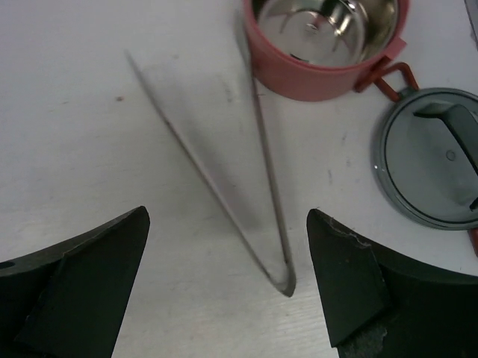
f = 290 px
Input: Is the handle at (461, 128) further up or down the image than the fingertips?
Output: Up
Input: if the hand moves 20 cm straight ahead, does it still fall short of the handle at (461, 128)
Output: No
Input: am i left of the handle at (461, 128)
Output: Yes
